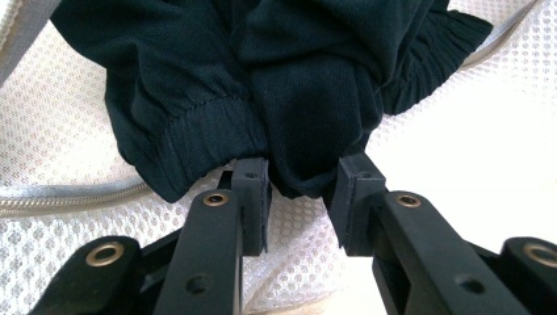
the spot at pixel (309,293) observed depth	105 mm
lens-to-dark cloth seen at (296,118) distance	87 mm
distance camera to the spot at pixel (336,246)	112 mm
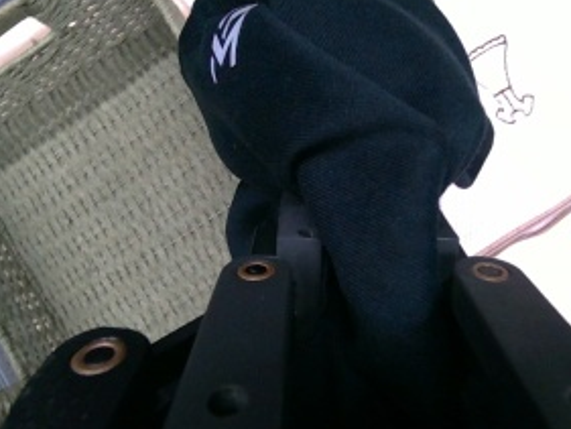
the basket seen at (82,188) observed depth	426 mm
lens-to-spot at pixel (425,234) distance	80 mm
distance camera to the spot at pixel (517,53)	355 mm
